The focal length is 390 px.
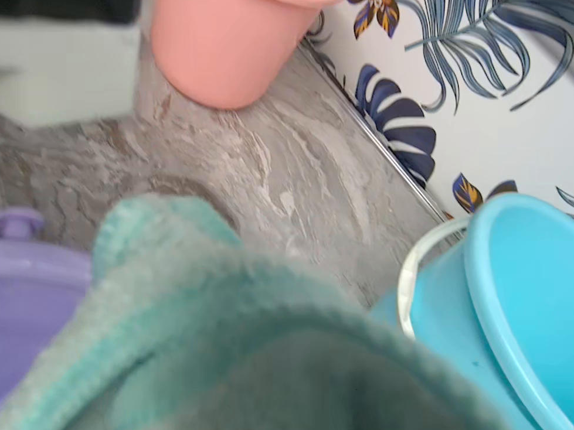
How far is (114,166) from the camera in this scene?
1.342 feet

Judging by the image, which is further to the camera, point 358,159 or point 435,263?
point 358,159

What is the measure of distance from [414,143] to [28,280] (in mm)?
636

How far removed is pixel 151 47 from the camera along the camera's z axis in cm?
49.9

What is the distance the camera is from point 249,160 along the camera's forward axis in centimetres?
50.3

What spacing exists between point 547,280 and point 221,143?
1.229 ft

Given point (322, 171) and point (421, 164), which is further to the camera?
point (421, 164)

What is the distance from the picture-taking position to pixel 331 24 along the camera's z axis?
0.693 meters

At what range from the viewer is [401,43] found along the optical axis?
2.061 feet

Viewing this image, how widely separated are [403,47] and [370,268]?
0.329 metres

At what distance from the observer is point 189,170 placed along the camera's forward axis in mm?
450

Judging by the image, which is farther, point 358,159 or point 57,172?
point 358,159

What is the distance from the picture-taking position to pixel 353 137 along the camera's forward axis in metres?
0.646

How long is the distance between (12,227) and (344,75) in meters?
0.660

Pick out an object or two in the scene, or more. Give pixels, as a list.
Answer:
- mint cloth (240, 403)

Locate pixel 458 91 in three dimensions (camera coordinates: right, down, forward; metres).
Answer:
(0.238, -0.162, 0.600)

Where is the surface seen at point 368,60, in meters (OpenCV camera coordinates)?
(0.127, -0.233, 0.672)

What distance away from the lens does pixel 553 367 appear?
0.412 m
